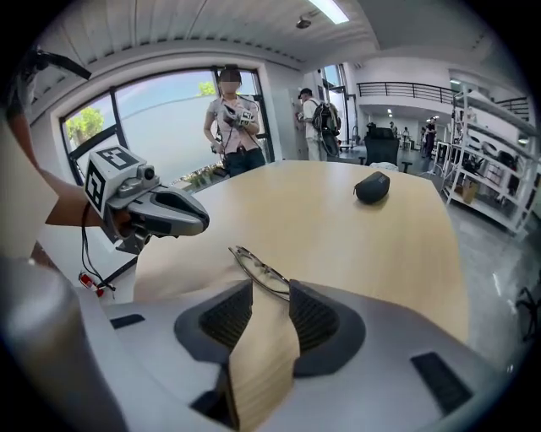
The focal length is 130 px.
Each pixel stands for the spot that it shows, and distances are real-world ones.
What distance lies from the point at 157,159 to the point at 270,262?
2361 millimetres

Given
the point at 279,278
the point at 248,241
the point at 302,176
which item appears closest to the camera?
the point at 279,278

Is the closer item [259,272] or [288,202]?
[259,272]

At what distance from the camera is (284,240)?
0.247 metres

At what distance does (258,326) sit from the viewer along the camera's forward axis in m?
0.129

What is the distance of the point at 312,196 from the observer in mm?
376

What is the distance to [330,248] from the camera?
0.208 metres

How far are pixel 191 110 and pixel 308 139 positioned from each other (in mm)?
1987

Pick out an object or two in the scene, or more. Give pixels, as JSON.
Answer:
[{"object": "glasses", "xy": [259, 269]}]

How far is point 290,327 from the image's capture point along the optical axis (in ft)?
0.401

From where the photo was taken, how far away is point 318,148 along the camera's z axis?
74.88 inches

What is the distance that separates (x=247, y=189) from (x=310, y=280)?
451mm

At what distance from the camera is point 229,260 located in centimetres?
23.0

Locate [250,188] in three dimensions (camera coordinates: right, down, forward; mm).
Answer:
(-81, -120, 533)

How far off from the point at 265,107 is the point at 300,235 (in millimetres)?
3109

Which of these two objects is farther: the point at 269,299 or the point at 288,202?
the point at 288,202

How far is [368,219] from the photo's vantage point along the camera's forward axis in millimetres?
242

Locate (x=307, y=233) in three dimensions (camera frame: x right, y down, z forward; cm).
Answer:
(7.5, 3.3, 25.0)
